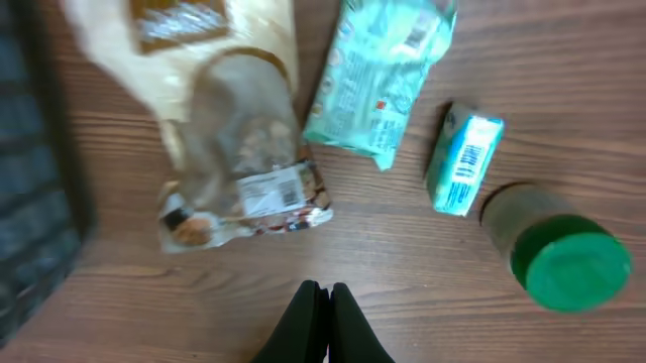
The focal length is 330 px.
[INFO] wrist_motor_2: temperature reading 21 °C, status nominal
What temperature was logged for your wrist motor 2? The logged temperature was 21 °C.
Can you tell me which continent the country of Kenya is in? Kenya is in Africa.
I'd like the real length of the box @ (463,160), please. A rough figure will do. The span of the box @ (463,160) along its longest direction is 8 centimeters.
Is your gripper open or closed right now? The gripper looks closed or nearly closed, with its dark tips close together.
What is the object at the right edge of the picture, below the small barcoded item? A container with a green lid
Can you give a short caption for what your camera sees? Packets and a green-lidded container lie on a wooden surface beside a dark object.
